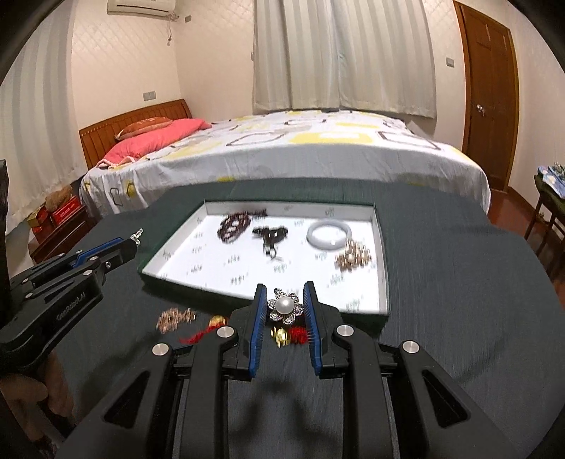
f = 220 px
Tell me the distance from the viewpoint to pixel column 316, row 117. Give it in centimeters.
126.5 centimeters
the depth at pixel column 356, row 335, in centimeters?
7.2 centimeters
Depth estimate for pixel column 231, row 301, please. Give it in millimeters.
219 millimeters
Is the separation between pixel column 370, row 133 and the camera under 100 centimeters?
Yes
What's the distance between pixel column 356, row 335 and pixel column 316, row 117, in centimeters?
146.2 centimeters
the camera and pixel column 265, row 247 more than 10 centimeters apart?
Yes
